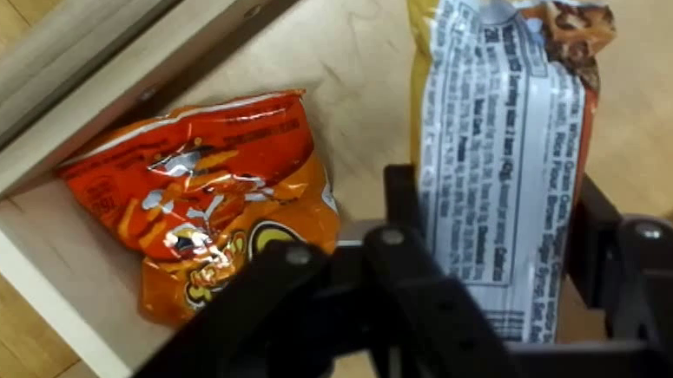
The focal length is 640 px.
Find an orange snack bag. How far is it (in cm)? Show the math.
Pixel: (201, 183)
Opposite edges: (121, 240), (313, 146)
Apparent size = √((313 - 121)² + (240 - 146)²) = 214 px
Real size ≈ 9.7 cm
Distance from the camera = focal length × real size / apparent size = 640 × 9.7 / 214 = 29.0 cm
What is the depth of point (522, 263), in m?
0.15
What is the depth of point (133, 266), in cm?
30.5
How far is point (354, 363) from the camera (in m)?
0.35
